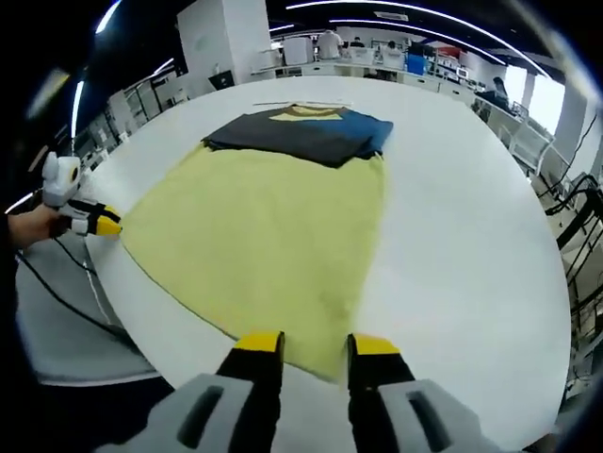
Can you tell how far pixel column 246, row 136 is from the camera (cm)? Leave out the unit.
29.7
Which is further off, pixel column 219, row 312 or pixel column 381, row 172?
pixel column 381, row 172
how far away is pixel column 215, row 333 from the camera in this shot
In cm, please. Leave out the unit.
12.2
What's the z-distance of pixel column 359, row 81 from the camera (cm)? Leave out the unit.
63.0
Pixel column 244, row 163 closer than pixel column 258, row 238? Answer yes or no.
no
